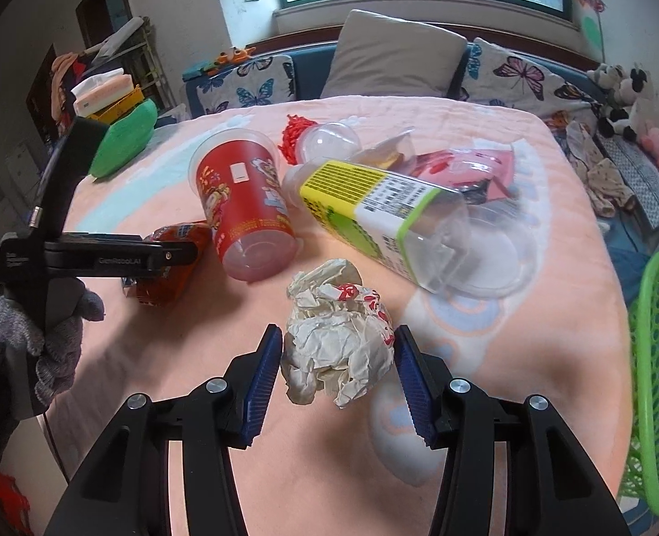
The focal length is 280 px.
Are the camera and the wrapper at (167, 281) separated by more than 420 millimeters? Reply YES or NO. NO
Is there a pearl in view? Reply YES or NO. NO
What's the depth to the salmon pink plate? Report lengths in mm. Not in the image
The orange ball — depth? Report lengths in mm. Orange ball not found
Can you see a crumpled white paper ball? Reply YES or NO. YES
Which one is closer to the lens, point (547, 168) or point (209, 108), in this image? point (547, 168)
